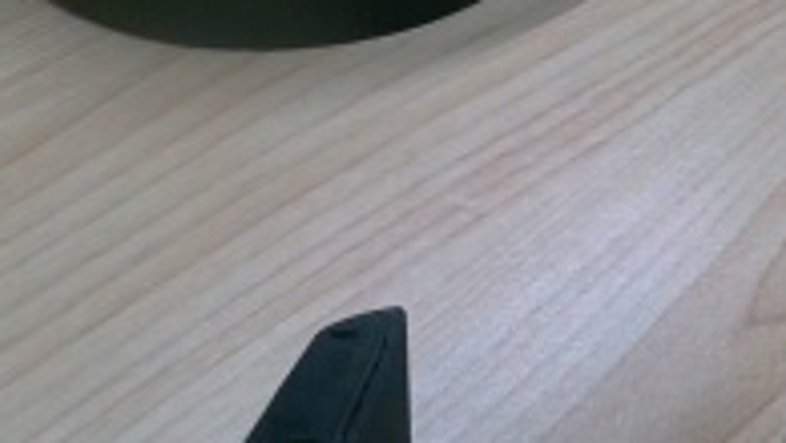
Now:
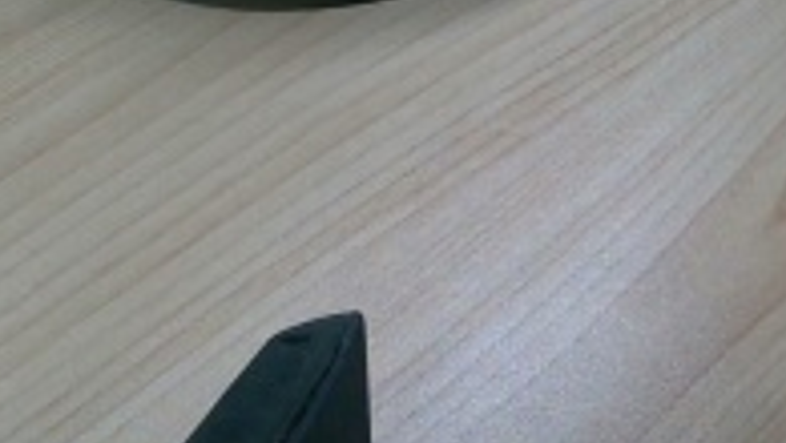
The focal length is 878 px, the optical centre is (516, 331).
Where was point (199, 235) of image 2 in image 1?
[115, 309]
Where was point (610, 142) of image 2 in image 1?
[573, 226]
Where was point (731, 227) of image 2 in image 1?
[698, 332]
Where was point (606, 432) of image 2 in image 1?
out of view
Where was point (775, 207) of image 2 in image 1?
[746, 311]
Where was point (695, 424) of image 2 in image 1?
out of view
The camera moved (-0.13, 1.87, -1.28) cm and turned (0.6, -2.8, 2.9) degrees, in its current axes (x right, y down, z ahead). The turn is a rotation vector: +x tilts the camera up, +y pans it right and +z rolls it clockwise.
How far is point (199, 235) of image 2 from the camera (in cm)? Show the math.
Same point in image 1: (115, 309)
Lens distortion: small
Without the rotation = (115, 309) rotated by (-0.6, 2.8, -2.9) degrees = (165, 337)
Parallax in y = 337 − 235 = 102 px
Pixels from centre = 337 − 331 = 6 px
Depth = (focal length × move down − pixels from centre × move ahead) / parallax = (878 × 1.87 − 6 × (-1.28)) / 102 = (1641.86 − (-7.68)) / 102 = 1649.54 / 102 = 16.2 cm
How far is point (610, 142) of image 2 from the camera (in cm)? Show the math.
Same point in image 1: (573, 226)
Lens distortion: small
Without the rotation = (573, 226) rotated by (-0.6, 2.8, -2.9) degrees = (611, 231)
Parallax in y = 231 − 142 = 89 px
Pixels from centre = 231 − 331 = -100 px
Depth = (focal length × move down − pixels from centre × move ahead) / parallax = (878 × 1.87 − (-100) × (-1.28)) / 89 = (1641.86 − 128) / 89 = 1513.86 / 89 = 17.0 cm
